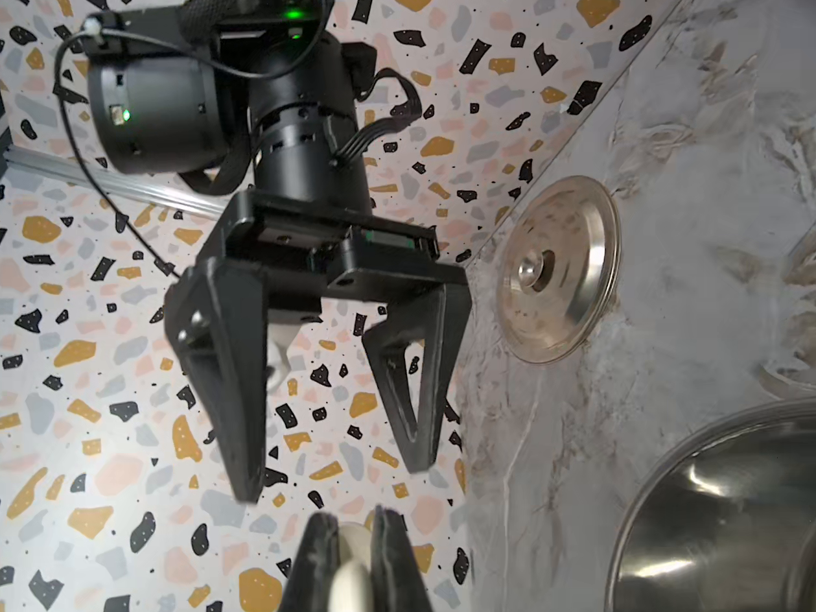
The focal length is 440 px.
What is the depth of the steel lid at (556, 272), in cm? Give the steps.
Actual size ≈ 25.3 cm
Opposite edges: (542, 362), (572, 176)
Apparent size = √((572 − 542)² + (362 − 176)²) = 188 px
Depth = focal length × actual size / apparent size = 440 × 25.3 / 188 = 59.2 cm
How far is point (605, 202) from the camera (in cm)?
56.1
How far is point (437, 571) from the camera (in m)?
0.702
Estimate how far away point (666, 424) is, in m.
0.422
